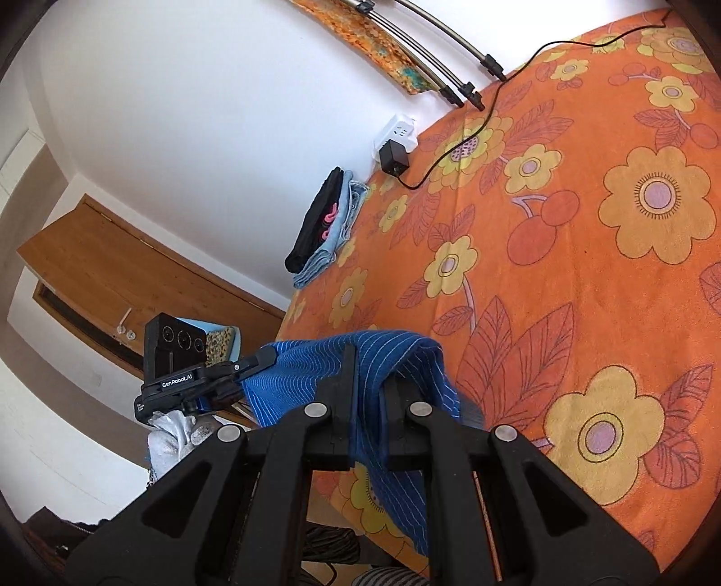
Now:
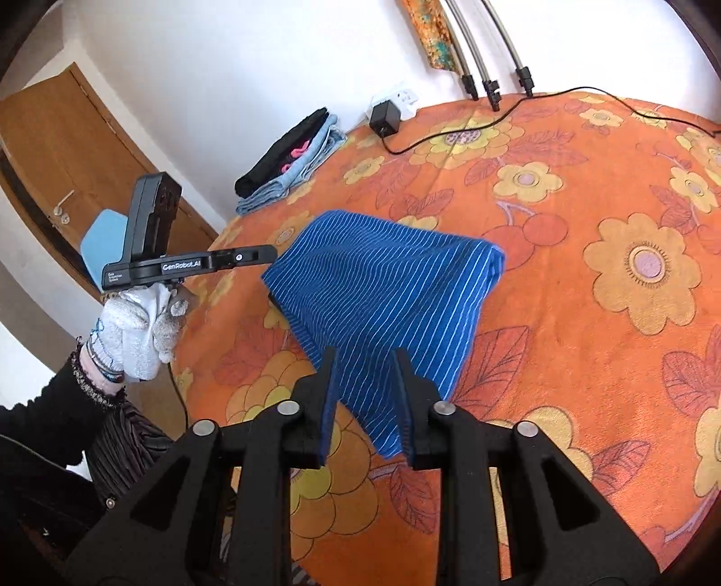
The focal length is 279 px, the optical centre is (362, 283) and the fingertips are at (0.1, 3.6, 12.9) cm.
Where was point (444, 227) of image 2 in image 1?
[477, 242]
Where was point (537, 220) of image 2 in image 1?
[550, 202]
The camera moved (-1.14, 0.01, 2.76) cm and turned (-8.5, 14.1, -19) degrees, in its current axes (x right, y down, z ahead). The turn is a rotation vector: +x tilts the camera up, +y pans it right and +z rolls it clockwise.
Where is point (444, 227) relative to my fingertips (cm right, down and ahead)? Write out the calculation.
In image 1: (477, 242)
Lens distortion: too large to triangulate
Depth by eye ≈ 23.1 cm
Right of the camera ≈ 7.2 cm
Down from the camera ≈ -4.9 cm
From the fingertips = (right, down, depth) - fingertips = (7.2, -4.9, 23.1) - (0.1, 3.6, 12.9) = (7.1, -8.5, 10.2) cm
Between the fingers? no
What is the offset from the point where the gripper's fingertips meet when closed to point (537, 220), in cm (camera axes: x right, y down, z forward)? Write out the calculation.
In image 1: (550, 202)
Lens distortion: too large to triangulate
Depth by eye ≈ 18.3 cm
Right of the camera ≈ 13.8 cm
Down from the camera ≈ -5.0 cm
From the fingertips = (right, down, depth) - fingertips = (13.8, -5.0, 18.3) - (0.1, 3.6, 12.9) = (13.7, -8.6, 5.4) cm
Between the fingers? no
